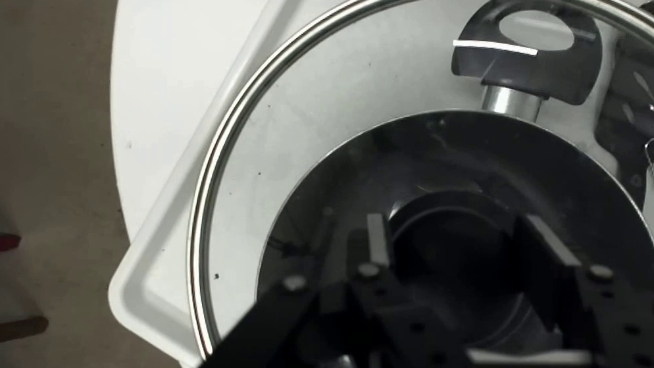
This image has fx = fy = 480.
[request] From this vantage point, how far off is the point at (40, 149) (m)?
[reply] From the viewpoint of this photo, the point at (40, 149) is 1.210m away.
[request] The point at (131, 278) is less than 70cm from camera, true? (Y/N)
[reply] Y.
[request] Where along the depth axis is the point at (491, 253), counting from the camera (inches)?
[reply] The camera is separated from the point at (491, 253) by 6.2in.
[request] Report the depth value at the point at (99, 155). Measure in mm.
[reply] The depth of the point at (99, 155) is 1187mm.
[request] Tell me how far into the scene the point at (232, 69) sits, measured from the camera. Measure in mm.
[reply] Seen from the camera, the point at (232, 69) lies at a depth of 396mm.
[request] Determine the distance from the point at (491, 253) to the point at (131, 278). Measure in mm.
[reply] A straight line from the point at (491, 253) to the point at (131, 278) would be 338mm long.
